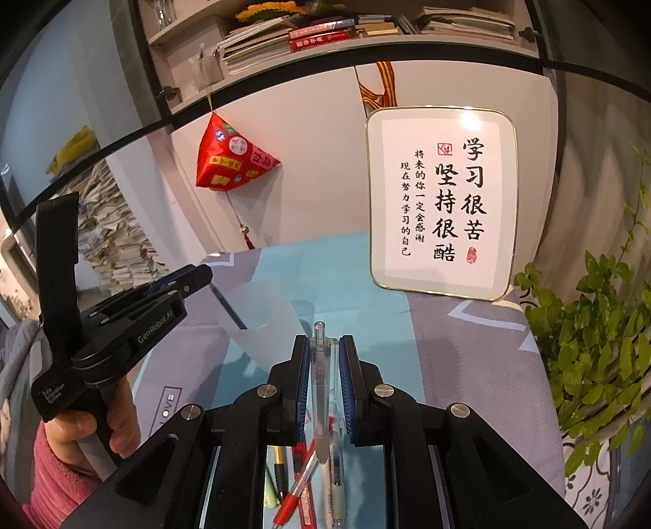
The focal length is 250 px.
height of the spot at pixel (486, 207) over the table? 11.0 cm
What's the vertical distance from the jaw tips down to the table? 14.4 cm
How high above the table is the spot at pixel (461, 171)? 14.6 cm
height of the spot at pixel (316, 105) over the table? 22.9 cm
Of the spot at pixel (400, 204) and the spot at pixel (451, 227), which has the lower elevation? the spot at pixel (451, 227)
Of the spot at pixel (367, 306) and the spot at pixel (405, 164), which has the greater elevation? the spot at pixel (405, 164)
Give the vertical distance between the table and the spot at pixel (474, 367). 0.0 cm
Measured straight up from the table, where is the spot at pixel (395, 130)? 19.2 cm
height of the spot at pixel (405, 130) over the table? 19.1 cm
